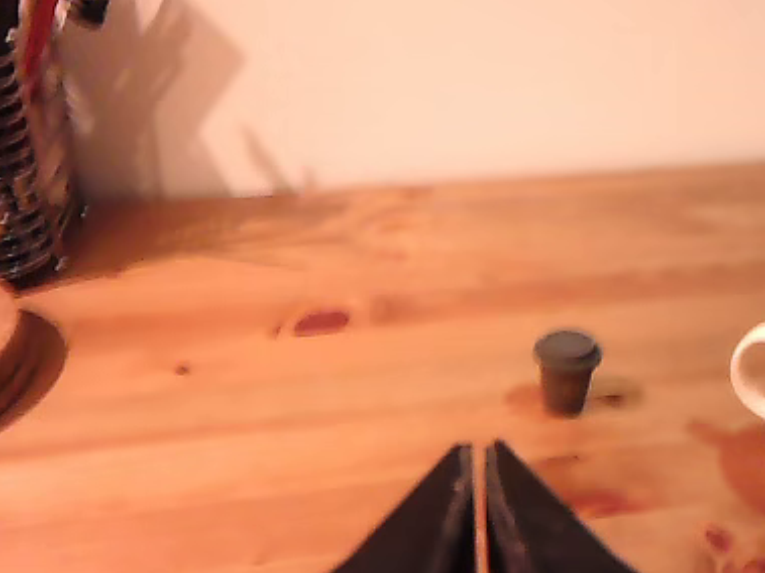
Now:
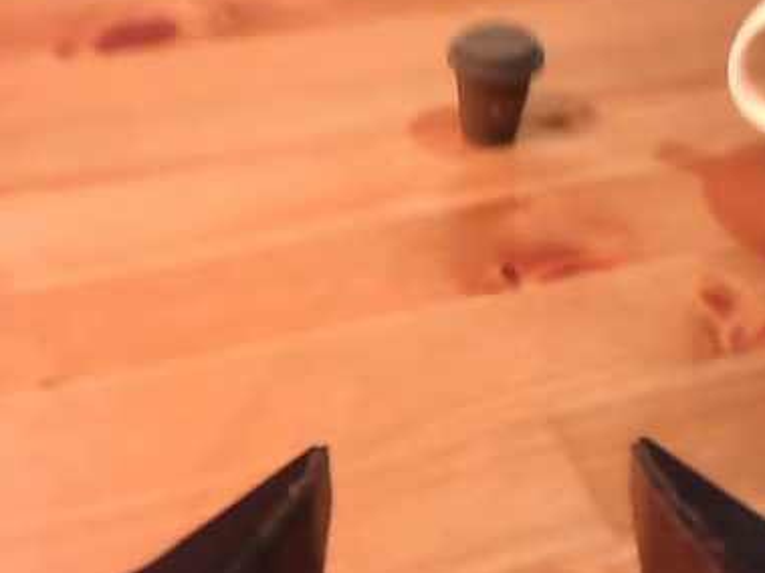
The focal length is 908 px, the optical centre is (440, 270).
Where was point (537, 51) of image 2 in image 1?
[597, 350]
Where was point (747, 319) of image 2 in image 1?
[738, 556]
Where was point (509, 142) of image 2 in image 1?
[577, 413]
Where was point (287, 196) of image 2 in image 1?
[417, 444]
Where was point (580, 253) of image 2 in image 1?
[620, 498]
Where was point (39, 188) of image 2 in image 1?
[254, 429]
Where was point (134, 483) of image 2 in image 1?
out of view
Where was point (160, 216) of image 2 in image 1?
[332, 453]
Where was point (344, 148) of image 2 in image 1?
[458, 411]
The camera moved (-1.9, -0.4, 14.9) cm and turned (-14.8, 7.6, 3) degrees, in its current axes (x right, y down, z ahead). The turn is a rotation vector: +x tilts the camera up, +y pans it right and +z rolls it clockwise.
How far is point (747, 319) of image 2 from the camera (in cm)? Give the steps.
In image 1: (738, 556)
Lens distortion: small
Corrected for the turn = (738, 556) rotated by (14.8, -7.6, -3) degrees = (607, 296)
Disparity in x = 607 - 747 = -140 px
Pixels from centre = 607 - 440 = 167 px
Depth = (focal length * move right - pixels from centre * move ahead) / disparity = (908 * (-1.9) - 167 * 14.9) / (-140) = (-1725.2 - 2488.3) / (-140) = -4213.5 / (-140) = 30.1 cm
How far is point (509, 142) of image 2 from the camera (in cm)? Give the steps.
In image 1: (577, 413)
Lens distortion: small
Corrected for the turn = (577, 413) rotated by (14.8, -7.6, -3) degrees = (455, 172)
Disparity in x = 455 - 509 = -54 px
Pixels from centre = 455 - 440 = 15 px
Depth = (focal length * move right - pixels from centre * move ahead) / disparity = (908 * (-1.9) - 15 * 14.9) / (-54) = (-1725.2 - 223.5) / (-54) = -1948.7 / (-54) = 36.1 cm
